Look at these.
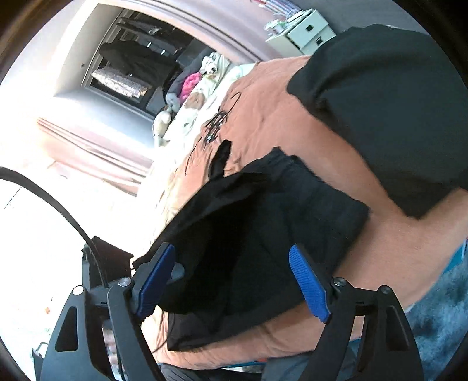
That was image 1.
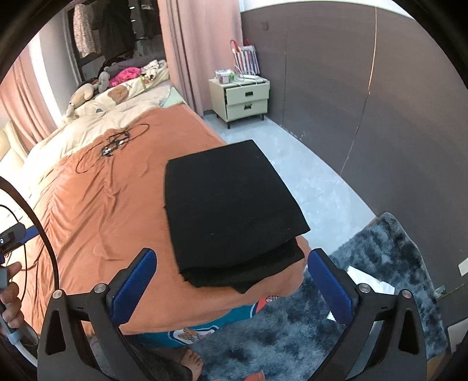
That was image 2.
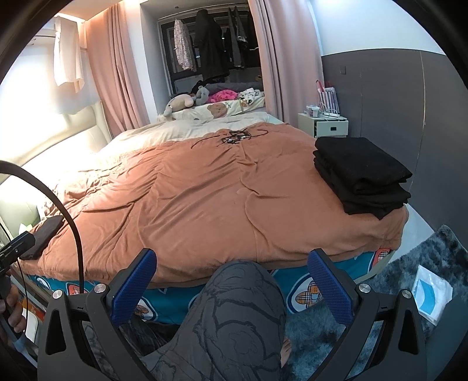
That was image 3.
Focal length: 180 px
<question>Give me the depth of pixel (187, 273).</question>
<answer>24.2 centimeters</answer>
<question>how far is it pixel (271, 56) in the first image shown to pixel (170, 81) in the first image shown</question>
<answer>100.2 centimeters</answer>
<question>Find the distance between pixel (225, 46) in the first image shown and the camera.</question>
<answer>105.7 centimeters</answer>
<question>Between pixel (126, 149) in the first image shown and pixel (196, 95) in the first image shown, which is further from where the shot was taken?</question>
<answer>Pixel (126, 149) in the first image shown</answer>
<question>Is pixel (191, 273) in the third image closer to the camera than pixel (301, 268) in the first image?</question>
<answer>No</answer>
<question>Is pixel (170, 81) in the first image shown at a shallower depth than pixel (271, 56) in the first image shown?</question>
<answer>No</answer>
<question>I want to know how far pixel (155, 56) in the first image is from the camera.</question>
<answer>126.5 centimeters</answer>
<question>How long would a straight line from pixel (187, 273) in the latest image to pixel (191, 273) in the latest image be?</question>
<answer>0.5 centimeters</answer>
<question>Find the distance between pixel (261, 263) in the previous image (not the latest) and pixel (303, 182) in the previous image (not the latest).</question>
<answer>94.0 centimeters</answer>
